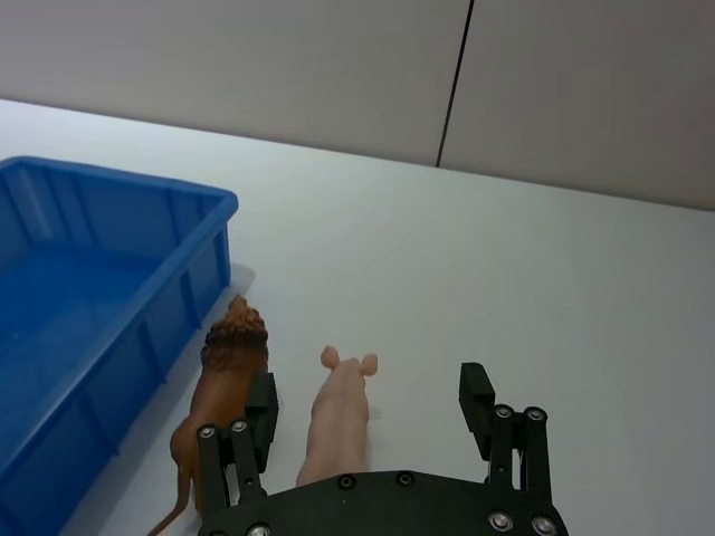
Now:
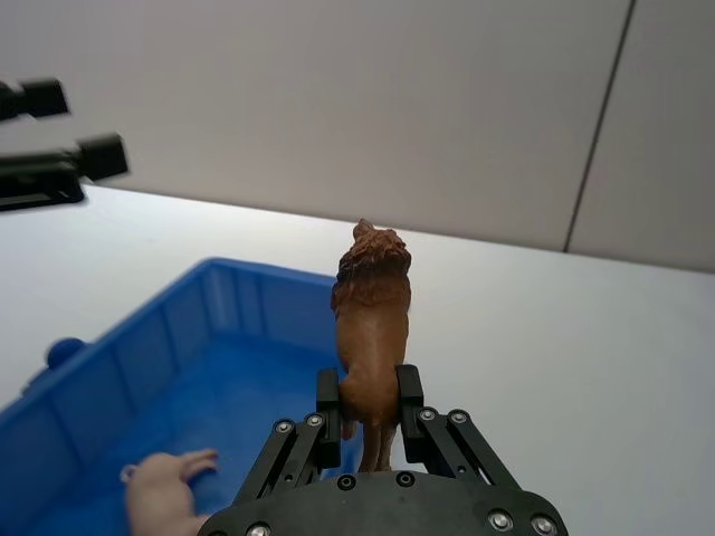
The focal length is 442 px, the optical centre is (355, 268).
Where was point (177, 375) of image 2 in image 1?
out of view
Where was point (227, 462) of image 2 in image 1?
[27, 372]
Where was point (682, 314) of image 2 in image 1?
[529, 223]
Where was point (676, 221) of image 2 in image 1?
[535, 136]
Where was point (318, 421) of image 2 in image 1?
on the gripper
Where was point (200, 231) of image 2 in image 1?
[42, 140]
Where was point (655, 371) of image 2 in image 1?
[491, 273]
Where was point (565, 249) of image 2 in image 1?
[437, 164]
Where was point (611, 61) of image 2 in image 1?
out of view
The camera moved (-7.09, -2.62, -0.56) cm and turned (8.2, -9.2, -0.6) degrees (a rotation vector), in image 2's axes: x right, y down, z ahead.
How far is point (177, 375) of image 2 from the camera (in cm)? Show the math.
Match in image 1: out of view, so can't triangulate
Depth ~ 34.4 cm
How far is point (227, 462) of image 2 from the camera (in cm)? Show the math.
Match in image 1: (27, 372)
Lens distortion: small
Without the rotation = (27, 372) rotated by (-8.2, 9.2, 0.6) degrees = (114, 425)
Parallax in x = 114 - 227 = -113 px
Pixels from centre = 114 - 355 = -241 px
Depth = (focal length * move right - pixels from centre * move ahead) / parallax = (442 * (-7.09) - (-241) * (-0.56)) / (-113) = (-3133.78 - 134.96) / (-113) = -3268.74 / (-113) = 28.9 cm
